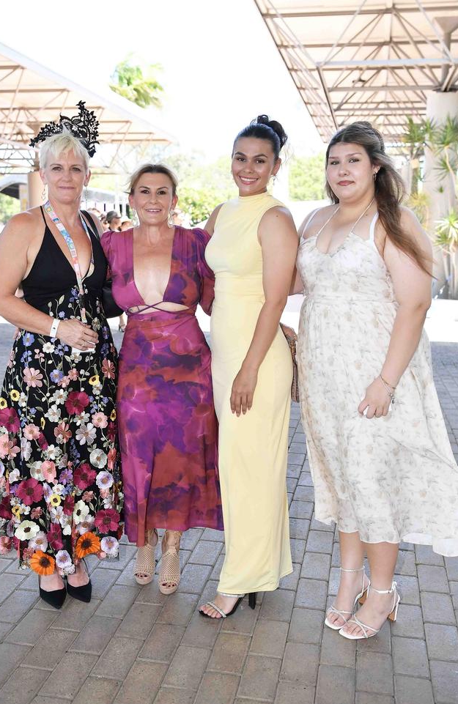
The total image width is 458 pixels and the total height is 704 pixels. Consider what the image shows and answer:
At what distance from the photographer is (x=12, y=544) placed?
3.14m

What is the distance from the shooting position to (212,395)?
3.16 m

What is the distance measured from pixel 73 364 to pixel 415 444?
4.76 feet

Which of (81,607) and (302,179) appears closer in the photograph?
(81,607)

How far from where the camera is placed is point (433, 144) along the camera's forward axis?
53.5 ft

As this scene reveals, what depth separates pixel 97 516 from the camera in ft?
10.2

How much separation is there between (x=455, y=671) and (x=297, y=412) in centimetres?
433

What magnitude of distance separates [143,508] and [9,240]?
1309 mm

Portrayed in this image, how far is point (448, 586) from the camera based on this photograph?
3.34 m

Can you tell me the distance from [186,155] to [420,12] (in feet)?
212

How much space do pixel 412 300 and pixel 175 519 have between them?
147cm

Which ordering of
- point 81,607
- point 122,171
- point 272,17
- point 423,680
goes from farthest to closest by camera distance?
point 122,171 > point 272,17 > point 81,607 > point 423,680

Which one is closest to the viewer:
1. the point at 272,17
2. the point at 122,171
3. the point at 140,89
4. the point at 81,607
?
the point at 81,607

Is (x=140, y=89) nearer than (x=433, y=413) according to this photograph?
No

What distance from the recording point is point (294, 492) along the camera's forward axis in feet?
15.2

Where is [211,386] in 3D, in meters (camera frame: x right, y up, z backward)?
(-0.08, -0.16, -3.16)

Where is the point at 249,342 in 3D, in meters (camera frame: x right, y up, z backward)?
(0.09, 0.04, -2.91)

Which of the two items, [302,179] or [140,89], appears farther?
[302,179]

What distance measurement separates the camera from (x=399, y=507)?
2.83m

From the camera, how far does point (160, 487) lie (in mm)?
3184

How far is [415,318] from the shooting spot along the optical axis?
2.60m

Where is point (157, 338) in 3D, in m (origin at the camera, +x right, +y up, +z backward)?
(-0.32, 0.06, -3.08)

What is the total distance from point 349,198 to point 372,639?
178 centimetres
